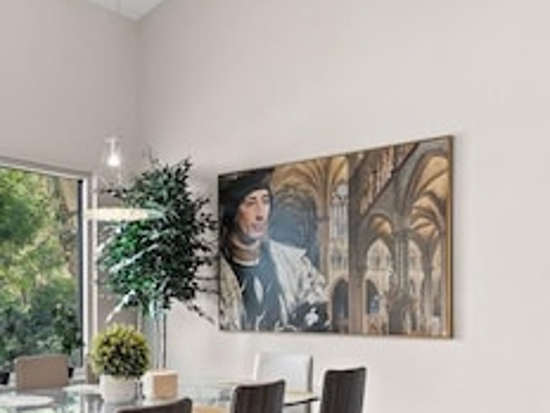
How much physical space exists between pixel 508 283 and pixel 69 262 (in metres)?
3.30

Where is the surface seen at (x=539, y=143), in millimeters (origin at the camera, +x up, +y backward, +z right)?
(325, -4890, 1481)

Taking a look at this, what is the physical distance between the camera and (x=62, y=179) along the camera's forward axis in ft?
19.9

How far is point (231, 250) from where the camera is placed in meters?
5.96

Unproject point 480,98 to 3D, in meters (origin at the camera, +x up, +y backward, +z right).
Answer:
(0.62, -5.09, 1.19)

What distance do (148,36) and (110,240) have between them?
201 cm

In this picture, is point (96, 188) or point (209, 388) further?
point (96, 188)

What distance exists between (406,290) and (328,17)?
2025 millimetres

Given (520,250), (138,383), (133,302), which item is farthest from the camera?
(133,302)

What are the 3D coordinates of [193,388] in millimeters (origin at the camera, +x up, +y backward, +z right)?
(-977, -3895, -437)

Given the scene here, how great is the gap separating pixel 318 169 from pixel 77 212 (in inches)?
82.1

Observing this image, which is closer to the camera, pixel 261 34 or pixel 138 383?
pixel 138 383

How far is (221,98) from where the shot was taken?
20.2 ft

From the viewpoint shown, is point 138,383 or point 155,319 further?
point 155,319

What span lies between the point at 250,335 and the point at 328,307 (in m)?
0.73

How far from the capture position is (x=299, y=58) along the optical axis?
19.0ft

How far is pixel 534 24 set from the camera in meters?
4.99

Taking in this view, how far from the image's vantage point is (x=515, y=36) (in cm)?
504

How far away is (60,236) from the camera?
598cm

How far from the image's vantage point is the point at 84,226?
6.21m

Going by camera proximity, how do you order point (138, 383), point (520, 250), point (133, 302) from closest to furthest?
point (138, 383) < point (520, 250) < point (133, 302)

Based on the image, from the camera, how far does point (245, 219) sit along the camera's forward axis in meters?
5.89

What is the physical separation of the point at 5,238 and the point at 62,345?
40.0 inches
